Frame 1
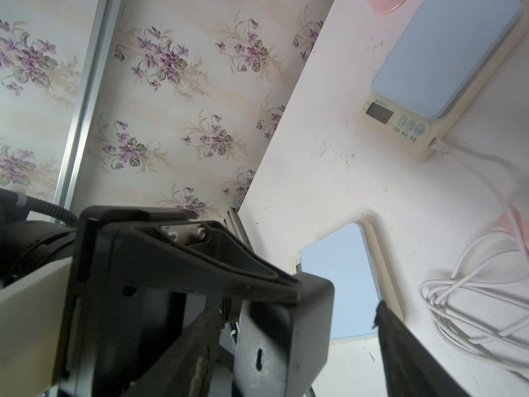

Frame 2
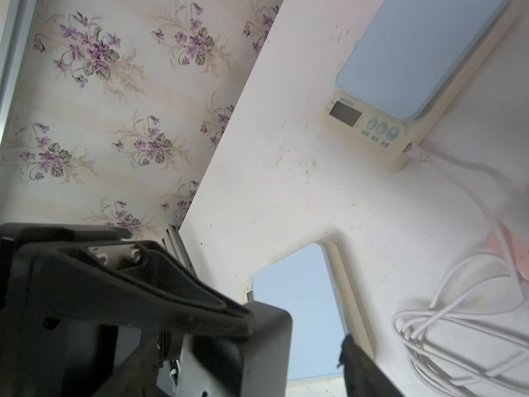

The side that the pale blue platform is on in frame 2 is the right.
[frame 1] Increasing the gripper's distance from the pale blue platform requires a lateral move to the left.
